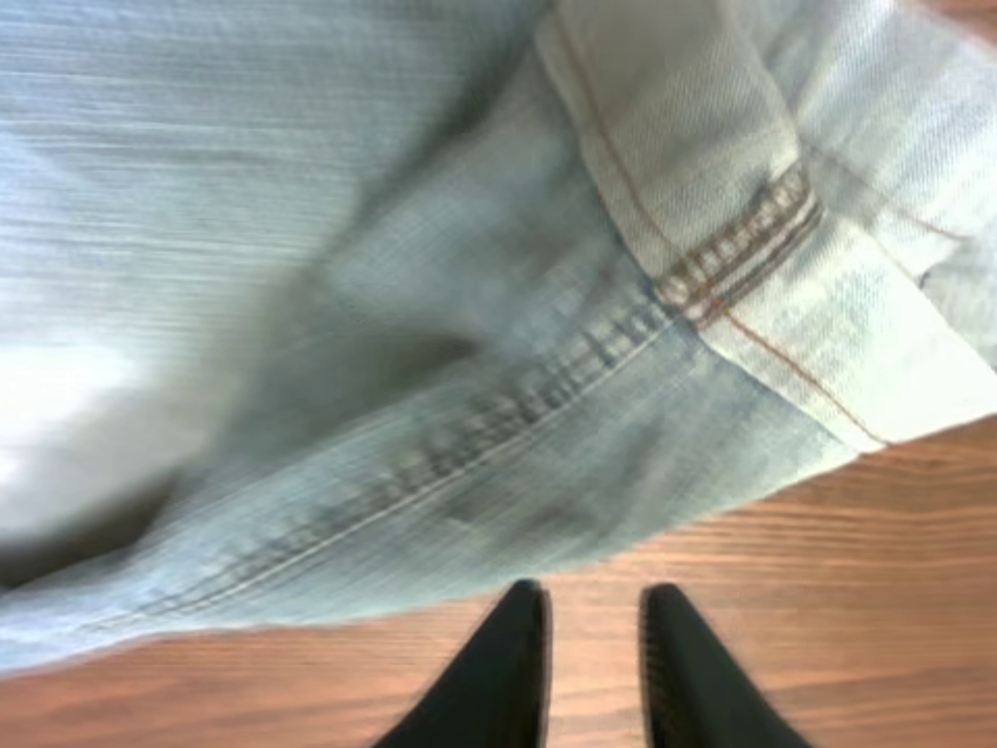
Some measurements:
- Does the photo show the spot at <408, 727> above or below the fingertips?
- The spot at <408, 727> appears below the fingertips in the photo.
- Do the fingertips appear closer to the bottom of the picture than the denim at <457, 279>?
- Yes.
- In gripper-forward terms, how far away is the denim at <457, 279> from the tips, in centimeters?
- 8.4 cm from the fingertips.
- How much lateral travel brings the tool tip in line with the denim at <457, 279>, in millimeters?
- Roughly 33 mm left for the denim at <457, 279>.
